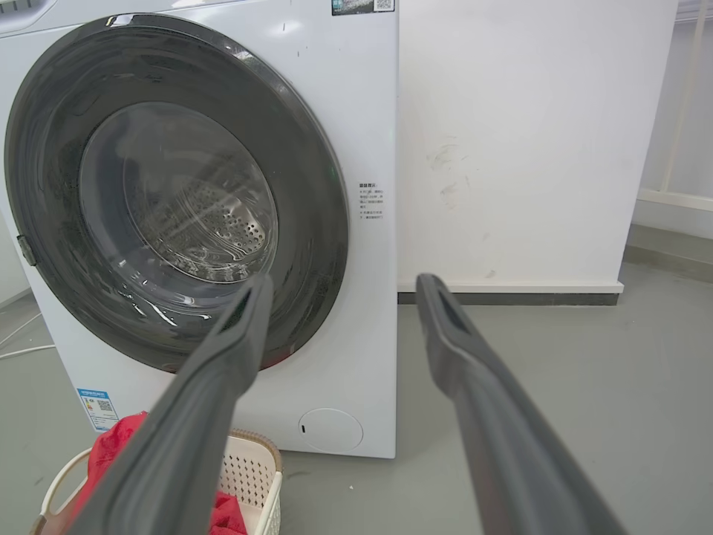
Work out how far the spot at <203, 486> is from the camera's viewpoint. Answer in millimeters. 66 mm
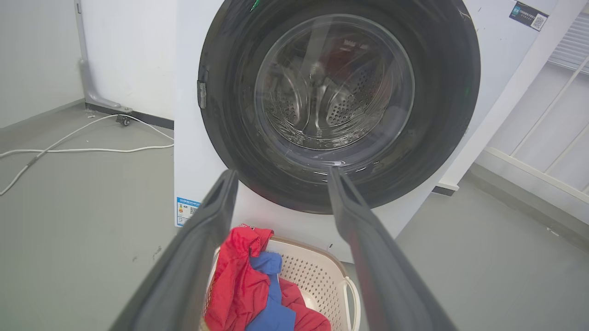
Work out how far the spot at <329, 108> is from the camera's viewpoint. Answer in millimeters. 488 mm
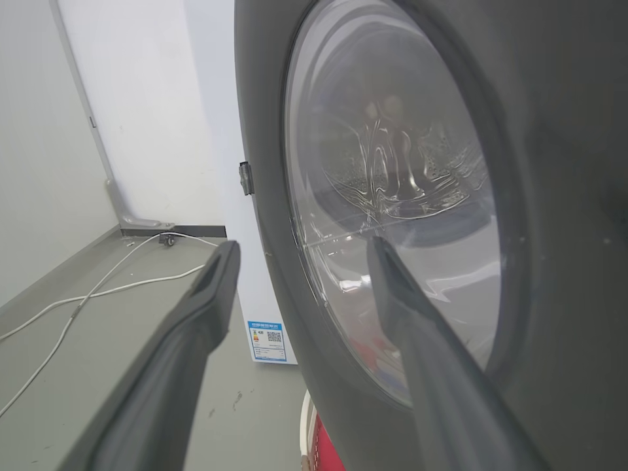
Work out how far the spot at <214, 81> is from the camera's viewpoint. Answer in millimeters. 416 mm
